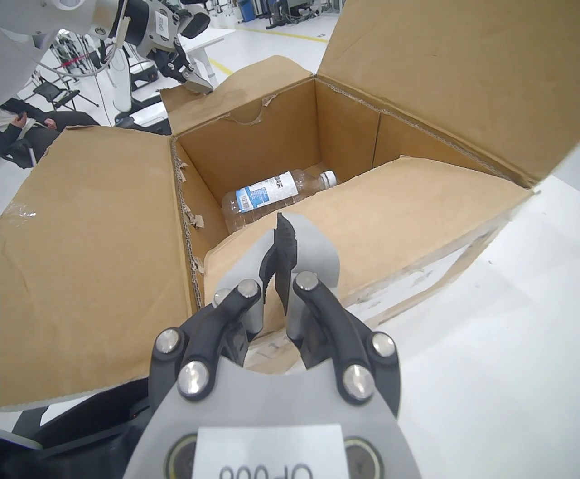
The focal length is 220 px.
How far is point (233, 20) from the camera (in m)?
4.893
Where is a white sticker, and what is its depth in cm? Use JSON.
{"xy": [161, 24], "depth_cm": 27.7}
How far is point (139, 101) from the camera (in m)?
1.861
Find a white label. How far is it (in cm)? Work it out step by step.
Pixel: (273, 190)
Edge pixels: (238, 202), (294, 182)
Apparent span = sqrt((294 - 238)^2 + (202 - 182)^2) = 59 px
Actual span ≈ 9.2 cm
Distance from the camera = focal length * actual span / apparent span = 220 * 9.2 / 59 = 34.3 cm
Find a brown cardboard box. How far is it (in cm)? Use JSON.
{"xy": [115, 243], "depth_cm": 14.9}
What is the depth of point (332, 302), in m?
0.078
